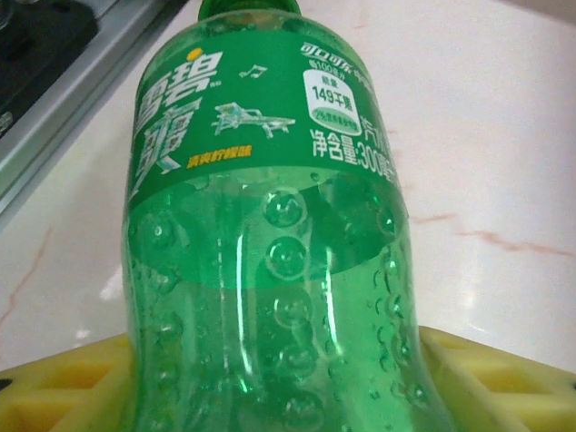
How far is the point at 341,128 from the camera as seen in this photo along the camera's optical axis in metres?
0.072

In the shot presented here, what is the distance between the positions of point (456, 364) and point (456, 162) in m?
0.137

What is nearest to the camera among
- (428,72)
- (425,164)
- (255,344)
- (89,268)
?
(255,344)

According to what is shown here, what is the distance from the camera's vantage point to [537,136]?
199mm

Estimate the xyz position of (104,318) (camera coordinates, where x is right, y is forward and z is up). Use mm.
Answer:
(-67, 129, -37)

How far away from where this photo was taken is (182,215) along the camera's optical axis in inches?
2.52

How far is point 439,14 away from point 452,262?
7.09 inches

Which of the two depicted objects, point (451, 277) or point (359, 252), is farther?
point (451, 277)

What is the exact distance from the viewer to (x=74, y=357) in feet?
0.237

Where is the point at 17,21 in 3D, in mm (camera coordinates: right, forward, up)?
(-135, 176, 97)

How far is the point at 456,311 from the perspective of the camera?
0.480 ft

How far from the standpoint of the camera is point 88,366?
2.81 inches

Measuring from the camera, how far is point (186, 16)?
0.672 ft

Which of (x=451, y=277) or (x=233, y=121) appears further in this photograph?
(x=451, y=277)

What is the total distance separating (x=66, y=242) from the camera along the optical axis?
0.139 meters

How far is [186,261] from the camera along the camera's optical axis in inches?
2.45

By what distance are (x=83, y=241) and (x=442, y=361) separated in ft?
0.434

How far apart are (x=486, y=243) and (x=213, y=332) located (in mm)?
146

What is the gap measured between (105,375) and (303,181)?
0.173 ft

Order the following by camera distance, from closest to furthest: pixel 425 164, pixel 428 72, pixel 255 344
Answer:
pixel 255 344 < pixel 425 164 < pixel 428 72

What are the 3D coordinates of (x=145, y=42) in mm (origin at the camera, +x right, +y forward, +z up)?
(-80, 200, 98)

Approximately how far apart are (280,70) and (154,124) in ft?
0.094
